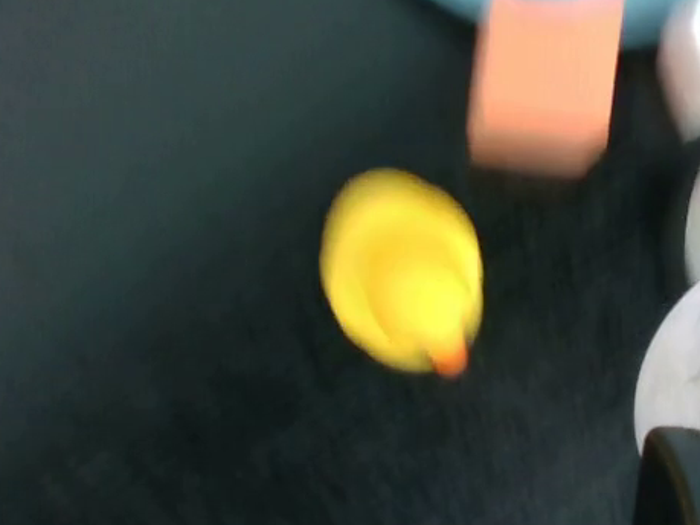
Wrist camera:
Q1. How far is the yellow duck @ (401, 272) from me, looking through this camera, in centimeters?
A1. 27 centimeters.

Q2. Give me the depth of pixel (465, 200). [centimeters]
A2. 31 centimeters.

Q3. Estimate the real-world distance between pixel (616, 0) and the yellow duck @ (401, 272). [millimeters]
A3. 107 millimeters.

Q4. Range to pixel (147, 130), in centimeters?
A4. 32 centimeters.

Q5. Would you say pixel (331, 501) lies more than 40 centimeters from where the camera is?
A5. No.

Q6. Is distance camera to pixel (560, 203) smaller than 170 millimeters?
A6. No.

